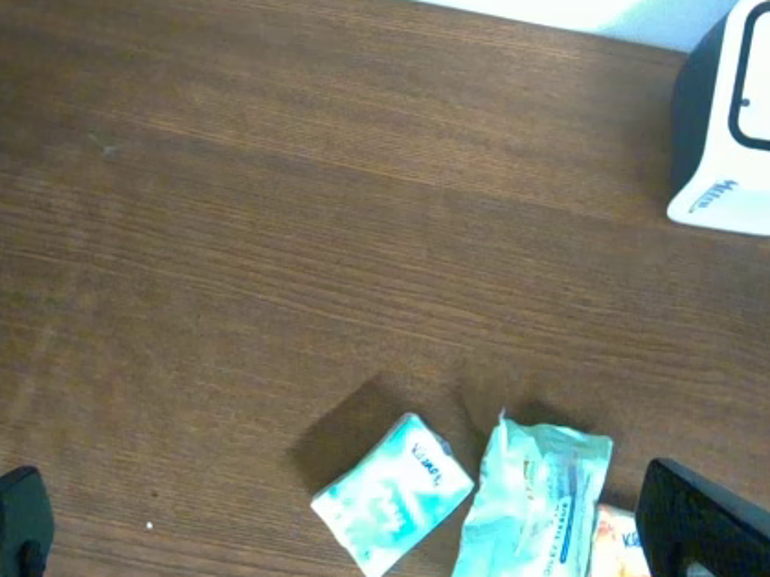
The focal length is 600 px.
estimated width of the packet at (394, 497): 5 cm
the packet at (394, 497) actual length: 8 cm
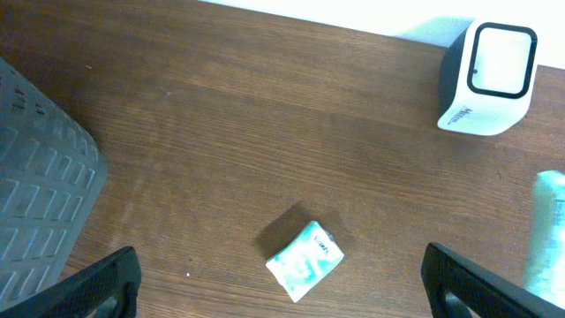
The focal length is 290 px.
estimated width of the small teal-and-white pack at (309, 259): 5 cm
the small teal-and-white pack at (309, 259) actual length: 8 cm
